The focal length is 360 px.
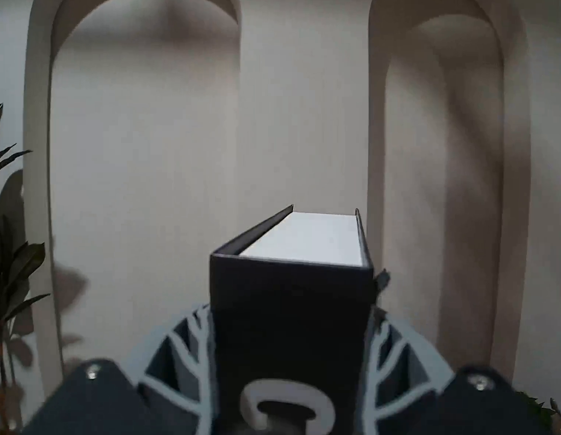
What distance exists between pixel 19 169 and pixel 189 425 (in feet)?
4.895

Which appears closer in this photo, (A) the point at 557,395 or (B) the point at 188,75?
(B) the point at 188,75

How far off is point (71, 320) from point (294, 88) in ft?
4.397

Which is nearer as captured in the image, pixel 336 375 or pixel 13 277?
pixel 336 375

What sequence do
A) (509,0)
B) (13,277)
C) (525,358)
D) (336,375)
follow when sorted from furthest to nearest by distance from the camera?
1. (525,358)
2. (509,0)
3. (13,277)
4. (336,375)

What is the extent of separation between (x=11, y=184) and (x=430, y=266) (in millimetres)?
1788

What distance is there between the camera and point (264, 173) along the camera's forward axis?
4.392ft

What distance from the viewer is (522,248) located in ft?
5.059

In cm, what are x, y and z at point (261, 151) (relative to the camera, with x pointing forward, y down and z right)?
(133.0, -24.3, -7.3)

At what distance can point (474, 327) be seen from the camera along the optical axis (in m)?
1.730

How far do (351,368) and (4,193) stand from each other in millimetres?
1523

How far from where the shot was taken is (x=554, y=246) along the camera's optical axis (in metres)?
1.534

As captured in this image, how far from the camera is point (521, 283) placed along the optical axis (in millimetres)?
1546

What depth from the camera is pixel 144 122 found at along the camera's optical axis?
1.440 metres

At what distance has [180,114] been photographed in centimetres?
145.5

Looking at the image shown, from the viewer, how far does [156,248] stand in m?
1.495

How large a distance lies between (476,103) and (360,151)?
0.745 meters

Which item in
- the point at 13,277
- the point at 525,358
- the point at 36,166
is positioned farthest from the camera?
the point at 525,358

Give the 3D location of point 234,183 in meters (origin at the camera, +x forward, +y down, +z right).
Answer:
(1.505, -0.140, -0.195)

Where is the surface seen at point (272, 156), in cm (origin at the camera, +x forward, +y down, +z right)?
(133.6, -22.6, -2.9)

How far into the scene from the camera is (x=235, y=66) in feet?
4.803

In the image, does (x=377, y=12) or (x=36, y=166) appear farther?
(x=377, y=12)

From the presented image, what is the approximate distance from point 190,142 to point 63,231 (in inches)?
25.57
